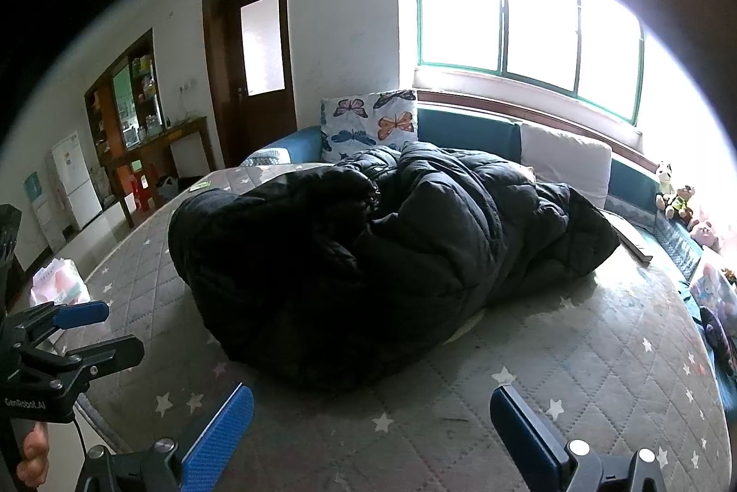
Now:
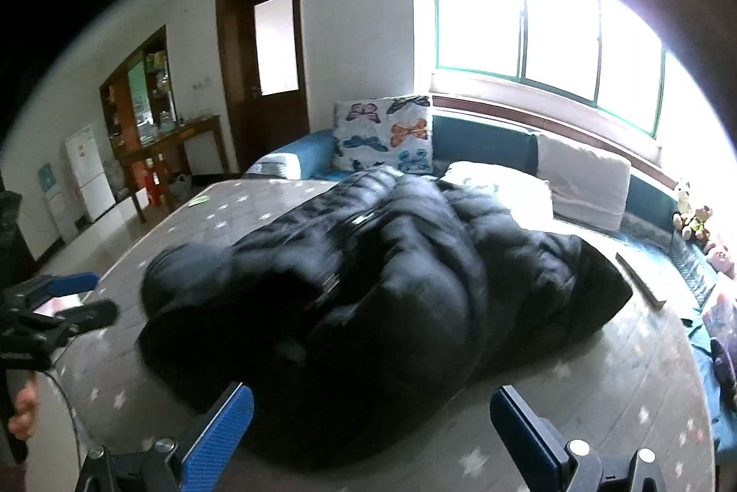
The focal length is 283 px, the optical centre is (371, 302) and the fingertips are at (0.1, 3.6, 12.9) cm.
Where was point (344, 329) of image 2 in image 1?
[383, 236]
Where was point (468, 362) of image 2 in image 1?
[489, 274]
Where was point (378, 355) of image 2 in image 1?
[412, 260]
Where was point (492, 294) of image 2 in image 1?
[501, 218]
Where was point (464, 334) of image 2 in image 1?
[487, 243]
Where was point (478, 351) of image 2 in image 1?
[496, 265]
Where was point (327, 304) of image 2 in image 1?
[368, 216]
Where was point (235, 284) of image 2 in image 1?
[295, 185]
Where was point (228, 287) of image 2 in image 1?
[287, 189]
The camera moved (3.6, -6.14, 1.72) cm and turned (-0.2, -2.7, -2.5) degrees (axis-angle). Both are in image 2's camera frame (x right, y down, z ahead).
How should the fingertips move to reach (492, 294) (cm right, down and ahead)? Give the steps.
Match in image 1: (501, 218)
Lens distortion: too large to triangulate
Depth by eye ~ 19.1 cm
Right of the camera ~ 8.7 cm
Down from the camera ~ -0.6 cm
Offset = (right, down, depth) - fingertips = (8.7, -0.6, 19.1) - (0.1, 3.6, 12.9) = (8.6, -4.2, 6.2) cm
Between the fingers? no
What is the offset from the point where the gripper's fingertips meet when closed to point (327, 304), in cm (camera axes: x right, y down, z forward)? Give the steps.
Match in image 1: (368, 216)
Lens distortion: small
Without the rotation = (368, 216) rotated by (0.2, 2.7, 2.5) degrees = (385, 215)
Disparity in y = 215 - 304 = -89 px
Pixels from centre = 215 - 302 = -87 px
Depth = (focal length * move down - pixels from centre * move ahead) / disparity = (283 * (-6.14) - (-87) * 1.72) / (-89) = (-1737.62 - (-149.64)) / (-89) = -1587.98 / (-89) = 17.8 cm
Right of the camera = (x - centre x) * depth / focal length = (327 - 371) * 17.8 / 283 = -2.8 cm
Down from the camera = (y - centre y) * depth / focal length = (304 - 302) * 17.8 / 283 = 0.1 cm
Offset = (right, down, depth) - fingertips = (-2.8, 0.1, 17.8) - (0.1, 3.6, 12.9) = (-2.9, -3.5, 4.9) cm
Between the fingers? no
